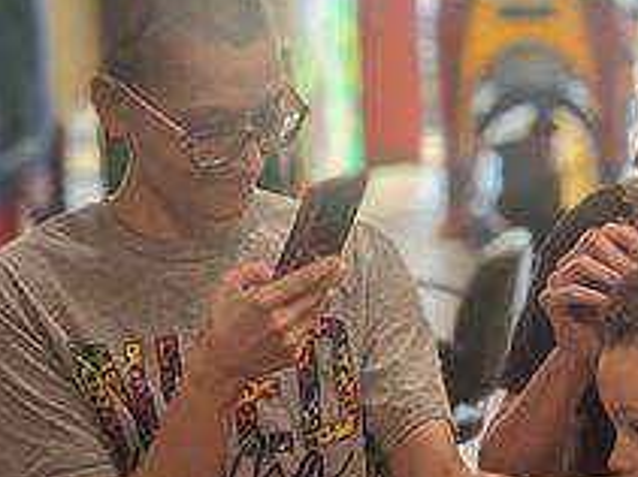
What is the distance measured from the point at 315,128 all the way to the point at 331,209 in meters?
6.97

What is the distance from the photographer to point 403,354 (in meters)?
1.68

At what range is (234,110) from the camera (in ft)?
5.14

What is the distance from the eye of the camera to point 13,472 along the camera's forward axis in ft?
5.11

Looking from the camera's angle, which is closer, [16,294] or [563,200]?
[16,294]

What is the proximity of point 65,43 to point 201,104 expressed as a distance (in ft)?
15.1

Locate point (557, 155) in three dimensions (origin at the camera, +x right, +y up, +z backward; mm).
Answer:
(929, 324, -7095)

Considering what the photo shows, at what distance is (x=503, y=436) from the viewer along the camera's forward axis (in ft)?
5.66

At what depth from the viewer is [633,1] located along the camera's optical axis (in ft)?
38.4

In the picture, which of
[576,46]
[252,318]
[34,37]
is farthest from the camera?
[576,46]

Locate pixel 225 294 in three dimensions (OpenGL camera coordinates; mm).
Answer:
(-73, -44, -1449)

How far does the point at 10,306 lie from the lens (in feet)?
5.18

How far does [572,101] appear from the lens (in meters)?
8.29

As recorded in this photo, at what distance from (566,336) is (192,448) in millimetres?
372

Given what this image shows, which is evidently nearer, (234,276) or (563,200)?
(234,276)

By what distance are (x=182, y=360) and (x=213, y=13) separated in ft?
0.98

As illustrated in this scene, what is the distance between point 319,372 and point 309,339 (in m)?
0.03

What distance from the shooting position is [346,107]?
36.0 feet

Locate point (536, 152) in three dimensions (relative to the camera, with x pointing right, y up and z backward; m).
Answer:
(0.72, 0.29, -6.07)

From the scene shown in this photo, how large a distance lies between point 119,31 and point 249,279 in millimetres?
293

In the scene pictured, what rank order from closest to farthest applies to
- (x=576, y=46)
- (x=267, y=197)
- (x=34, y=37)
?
(x=267, y=197) → (x=34, y=37) → (x=576, y=46)

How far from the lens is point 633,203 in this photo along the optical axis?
176cm

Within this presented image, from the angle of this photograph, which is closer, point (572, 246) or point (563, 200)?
point (572, 246)
